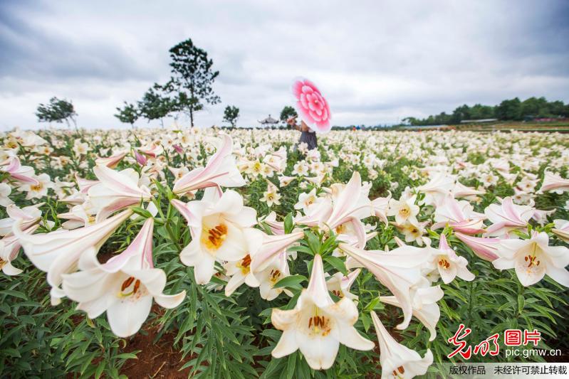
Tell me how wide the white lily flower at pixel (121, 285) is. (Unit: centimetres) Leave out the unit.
12.0
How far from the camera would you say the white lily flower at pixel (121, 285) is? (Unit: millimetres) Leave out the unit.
382
